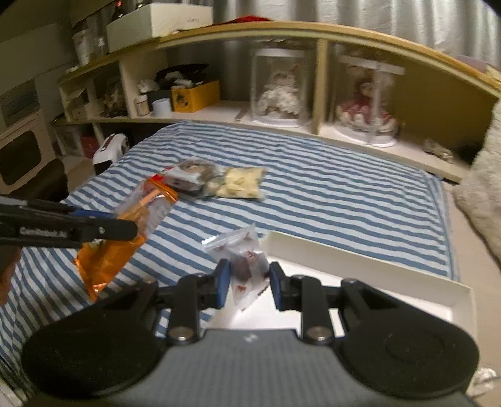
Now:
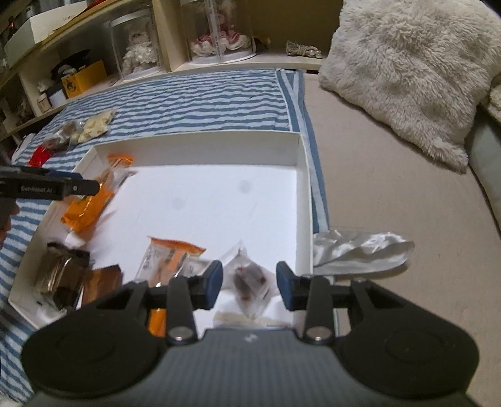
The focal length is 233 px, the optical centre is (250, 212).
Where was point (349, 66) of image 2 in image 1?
[490, 201]
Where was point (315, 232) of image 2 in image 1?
hidden
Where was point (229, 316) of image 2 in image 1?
out of view
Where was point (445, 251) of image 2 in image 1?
out of view
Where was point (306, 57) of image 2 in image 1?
[439, 158]
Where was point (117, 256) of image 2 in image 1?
hidden
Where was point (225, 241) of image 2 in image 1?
hidden
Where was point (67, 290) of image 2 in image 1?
out of view
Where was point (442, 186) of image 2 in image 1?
out of view
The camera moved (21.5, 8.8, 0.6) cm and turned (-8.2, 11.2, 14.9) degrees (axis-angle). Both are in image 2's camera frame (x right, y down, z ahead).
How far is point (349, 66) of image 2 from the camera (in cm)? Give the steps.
Match in image 1: (490, 201)
Lens distortion: too large to triangulate
Estimated depth ≈ 34.7 cm
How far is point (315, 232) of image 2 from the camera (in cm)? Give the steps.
Match in image 1: hidden, so can't triangulate
Estimated depth ≈ 23.7 cm
